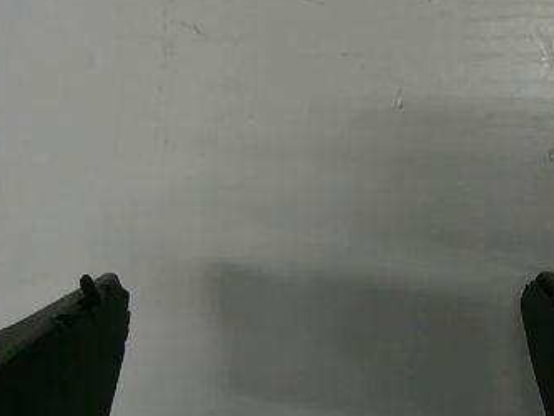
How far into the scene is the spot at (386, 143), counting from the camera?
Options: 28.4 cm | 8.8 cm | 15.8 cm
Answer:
15.8 cm
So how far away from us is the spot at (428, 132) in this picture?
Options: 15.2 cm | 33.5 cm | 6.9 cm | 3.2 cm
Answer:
15.2 cm
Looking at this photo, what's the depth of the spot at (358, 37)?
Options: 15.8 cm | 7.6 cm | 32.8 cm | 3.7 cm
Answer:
15.8 cm
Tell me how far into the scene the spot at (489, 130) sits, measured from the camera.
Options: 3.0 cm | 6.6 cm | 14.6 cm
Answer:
14.6 cm
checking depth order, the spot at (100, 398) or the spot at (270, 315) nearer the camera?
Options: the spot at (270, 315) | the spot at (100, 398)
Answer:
the spot at (100, 398)
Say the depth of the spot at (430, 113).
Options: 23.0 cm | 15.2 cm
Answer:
15.2 cm
